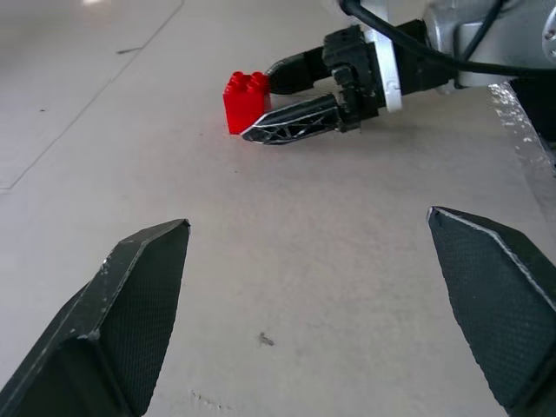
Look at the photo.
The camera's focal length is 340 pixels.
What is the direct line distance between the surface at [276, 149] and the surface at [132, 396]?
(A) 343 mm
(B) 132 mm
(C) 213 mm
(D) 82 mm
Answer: (C)
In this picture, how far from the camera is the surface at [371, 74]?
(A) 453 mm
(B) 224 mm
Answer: (B)
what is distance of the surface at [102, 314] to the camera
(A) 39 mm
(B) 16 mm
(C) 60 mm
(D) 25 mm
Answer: (C)
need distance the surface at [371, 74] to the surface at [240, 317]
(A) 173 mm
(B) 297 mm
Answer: (A)
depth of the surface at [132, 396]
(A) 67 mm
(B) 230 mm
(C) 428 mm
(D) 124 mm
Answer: (A)
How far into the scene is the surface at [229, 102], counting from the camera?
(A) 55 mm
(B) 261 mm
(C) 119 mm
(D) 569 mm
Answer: (B)
